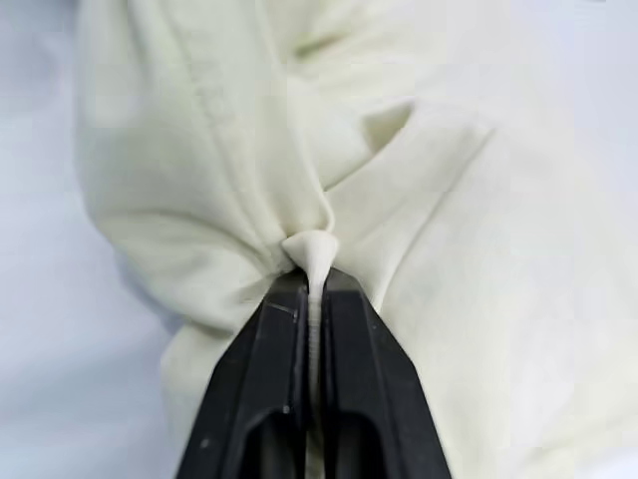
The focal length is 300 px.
Depth estimate for pixel column 188, row 303, please. (Unit: cm)
Answer:
9.0
How far apart, point to point, are pixel column 195, row 211 and pixel column 189, row 52? (Unit: cm)
Answer:
4.2
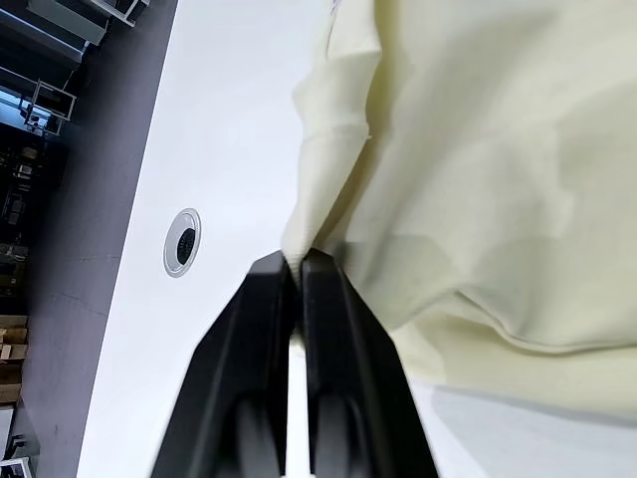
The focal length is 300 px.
Depth estimate for pixel column 459, row 390, please. (Unit: cm)
Answer:
9.7
How far apart, point to point, are pixel column 582, row 94 and pixel column 392, row 231? (Unit: cm)
Answer:
7.2
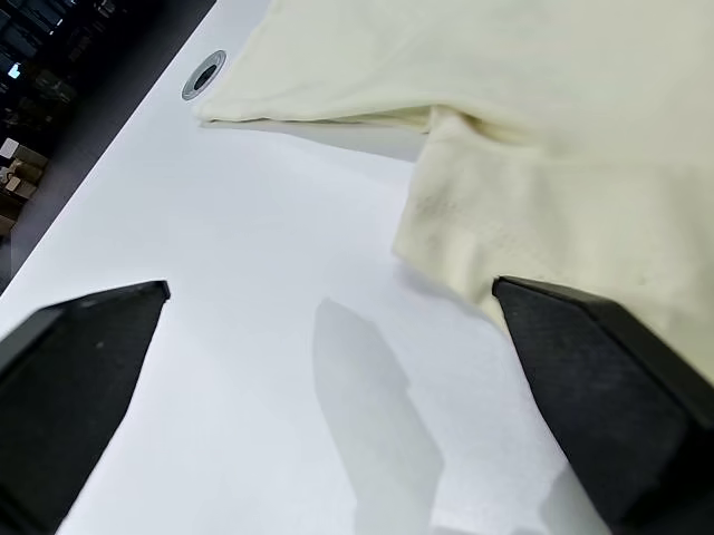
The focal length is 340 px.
Depth estimate for pixel column 260, row 61, please. (Unit: cm)
Answer:
29.1
How far apart, point to point, are pixel column 457, row 414 and pixel column 297, row 126? (Unit: cm)
Answer:
19.7
